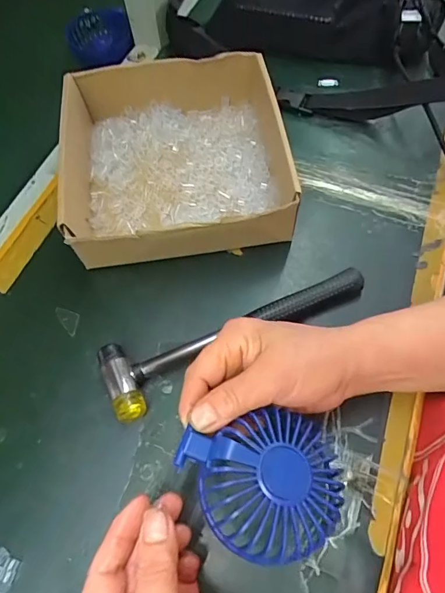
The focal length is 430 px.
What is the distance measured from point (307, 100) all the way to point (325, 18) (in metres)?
0.085

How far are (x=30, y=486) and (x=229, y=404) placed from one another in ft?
0.577

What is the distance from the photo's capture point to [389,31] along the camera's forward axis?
0.482 metres

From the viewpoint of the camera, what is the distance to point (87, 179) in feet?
1.417

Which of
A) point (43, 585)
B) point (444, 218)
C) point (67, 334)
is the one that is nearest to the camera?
point (43, 585)

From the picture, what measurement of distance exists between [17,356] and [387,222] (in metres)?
0.366

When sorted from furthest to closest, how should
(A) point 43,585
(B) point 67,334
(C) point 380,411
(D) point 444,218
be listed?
(D) point 444,218, (B) point 67,334, (C) point 380,411, (A) point 43,585

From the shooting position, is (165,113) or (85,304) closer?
(85,304)

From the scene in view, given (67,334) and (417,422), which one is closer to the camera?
(417,422)

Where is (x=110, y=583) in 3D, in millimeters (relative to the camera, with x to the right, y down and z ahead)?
(-61, 157, 234)

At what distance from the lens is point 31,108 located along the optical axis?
1.951ft

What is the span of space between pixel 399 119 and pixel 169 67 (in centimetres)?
25.0

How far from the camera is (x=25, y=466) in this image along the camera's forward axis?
0.326 m

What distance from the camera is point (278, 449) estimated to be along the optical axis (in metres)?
0.256

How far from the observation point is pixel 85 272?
0.402 meters

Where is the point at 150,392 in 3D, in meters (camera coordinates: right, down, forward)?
(-0.059, 0.079, 0.353)

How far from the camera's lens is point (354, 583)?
28.9cm

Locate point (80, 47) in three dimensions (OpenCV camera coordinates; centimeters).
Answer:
(-17.9, -31.3, 53.7)

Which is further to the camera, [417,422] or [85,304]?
[85,304]

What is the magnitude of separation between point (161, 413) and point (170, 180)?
9.15 inches

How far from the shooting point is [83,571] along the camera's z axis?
0.973 feet

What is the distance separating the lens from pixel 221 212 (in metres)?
0.420

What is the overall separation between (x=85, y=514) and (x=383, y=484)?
220mm
